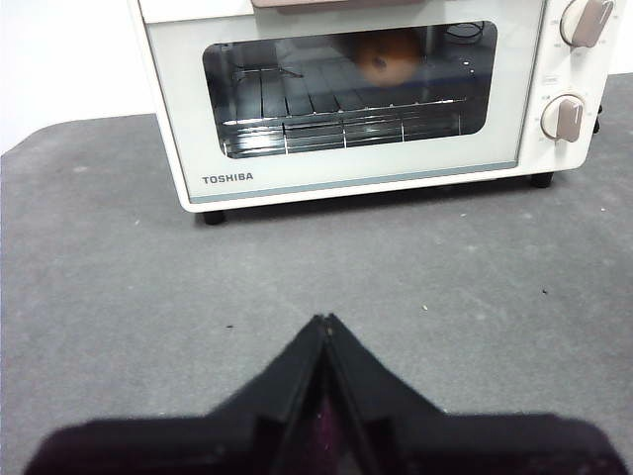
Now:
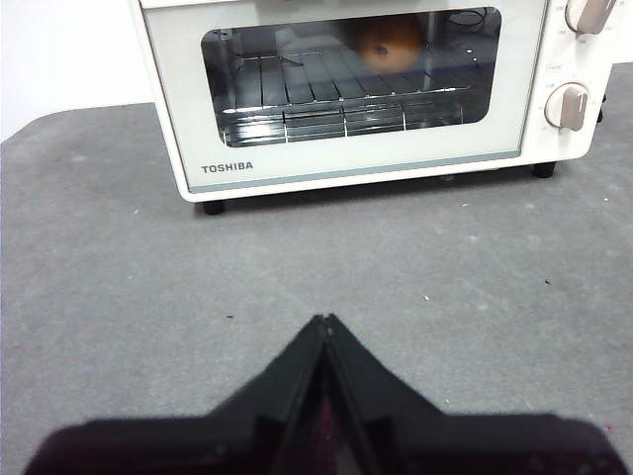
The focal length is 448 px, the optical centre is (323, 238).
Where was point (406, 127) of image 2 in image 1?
[404, 138]
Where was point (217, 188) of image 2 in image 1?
[217, 199]
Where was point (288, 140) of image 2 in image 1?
[288, 150]
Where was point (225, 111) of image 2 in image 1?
[225, 122]
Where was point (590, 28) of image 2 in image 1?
[585, 41]
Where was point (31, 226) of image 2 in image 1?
[32, 236]
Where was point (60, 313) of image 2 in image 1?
[61, 323]
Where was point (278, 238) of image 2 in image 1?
[278, 248]
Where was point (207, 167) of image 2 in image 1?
[207, 178]
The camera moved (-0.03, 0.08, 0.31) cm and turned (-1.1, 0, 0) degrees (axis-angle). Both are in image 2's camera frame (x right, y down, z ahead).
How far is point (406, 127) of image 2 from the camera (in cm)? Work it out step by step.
Same point in image 1: (404, 138)
Lens distortion: small
With the camera's turn undone = (404, 138) rotated by (1.1, 0, 0) degrees = (404, 129)
Shift in x = 404 − 406 = -2 px, too small to triangulate
Depth ≈ 37.9 cm
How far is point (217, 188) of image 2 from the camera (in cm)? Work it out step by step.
Same point in image 1: (217, 199)
Lens distortion: small
With the camera's turn undone = (217, 199) rotated by (1.1, 0, 0) degrees = (217, 190)
Shift in y = 190 − 188 = 2 px, too small to triangulate
Depth ≈ 38.6 cm
